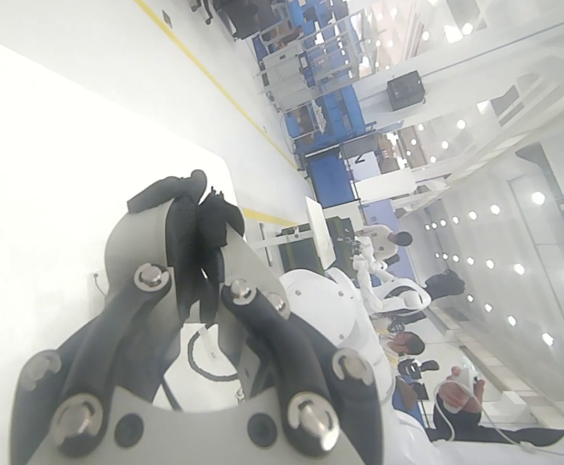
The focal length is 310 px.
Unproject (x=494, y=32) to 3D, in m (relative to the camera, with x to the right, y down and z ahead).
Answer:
(3.033, -3.029, 5.410)

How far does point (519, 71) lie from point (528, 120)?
2.504ft

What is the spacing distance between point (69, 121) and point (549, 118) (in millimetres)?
7025

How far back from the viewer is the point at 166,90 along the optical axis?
6.748 feet

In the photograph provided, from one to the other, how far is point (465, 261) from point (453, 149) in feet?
7.443

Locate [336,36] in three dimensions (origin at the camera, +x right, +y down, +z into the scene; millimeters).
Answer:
(800, -3225, 5235)

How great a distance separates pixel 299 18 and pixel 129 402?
611.9 cm

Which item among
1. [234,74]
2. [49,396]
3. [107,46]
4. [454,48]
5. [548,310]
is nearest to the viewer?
[49,396]

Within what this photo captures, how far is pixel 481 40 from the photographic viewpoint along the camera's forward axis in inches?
216.15

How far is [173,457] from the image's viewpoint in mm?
56

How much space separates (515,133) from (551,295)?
2.714 metres

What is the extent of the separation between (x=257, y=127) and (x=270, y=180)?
78.1 centimetres

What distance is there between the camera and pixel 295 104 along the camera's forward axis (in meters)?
5.520

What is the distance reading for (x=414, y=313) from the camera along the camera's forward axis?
2928 millimetres

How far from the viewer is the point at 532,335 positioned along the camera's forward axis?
22.287 ft

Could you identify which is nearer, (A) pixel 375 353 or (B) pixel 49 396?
(B) pixel 49 396

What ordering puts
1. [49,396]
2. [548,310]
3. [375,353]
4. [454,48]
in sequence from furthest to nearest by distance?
[548,310] → [454,48] → [375,353] → [49,396]

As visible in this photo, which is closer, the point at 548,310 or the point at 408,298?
the point at 408,298

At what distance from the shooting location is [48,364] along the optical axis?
0.214 ft

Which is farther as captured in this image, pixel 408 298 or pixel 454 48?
pixel 454 48

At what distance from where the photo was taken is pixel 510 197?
22.076 feet

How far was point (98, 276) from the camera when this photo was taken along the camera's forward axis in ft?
1.239

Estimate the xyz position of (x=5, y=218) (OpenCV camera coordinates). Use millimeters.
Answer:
(-297, -13, 269)
